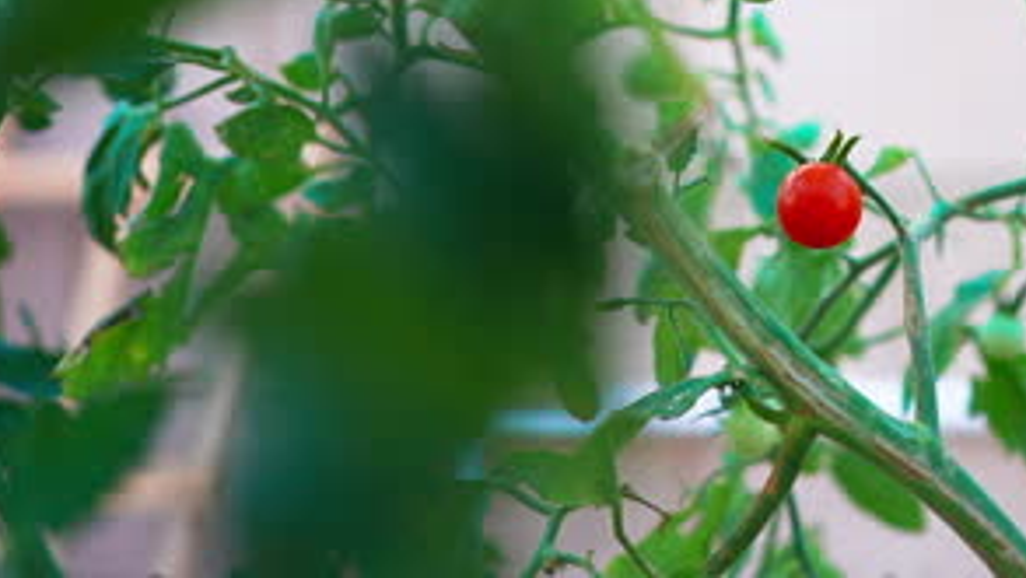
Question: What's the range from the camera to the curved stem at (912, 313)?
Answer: 75.2 centimeters

